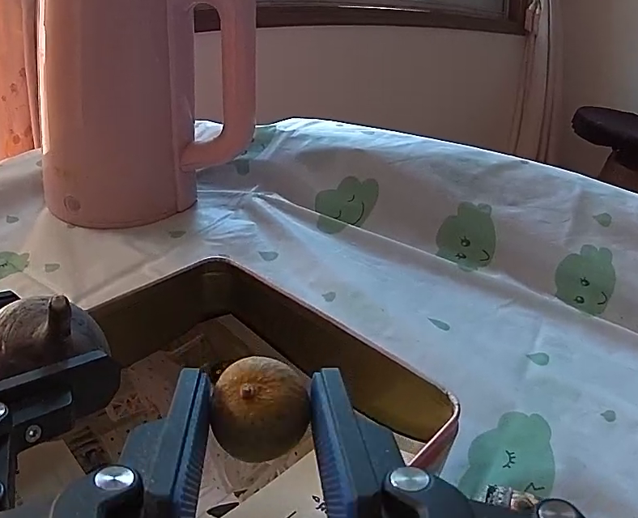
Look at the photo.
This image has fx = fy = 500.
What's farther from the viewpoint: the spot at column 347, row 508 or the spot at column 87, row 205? the spot at column 87, row 205
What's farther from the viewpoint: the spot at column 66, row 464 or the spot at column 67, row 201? the spot at column 67, row 201
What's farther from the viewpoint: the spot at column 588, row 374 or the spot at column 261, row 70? the spot at column 261, row 70
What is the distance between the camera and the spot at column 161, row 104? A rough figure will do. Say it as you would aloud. thirty-five centimetres
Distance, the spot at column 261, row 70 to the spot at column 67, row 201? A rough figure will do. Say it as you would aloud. ninety-nine centimetres
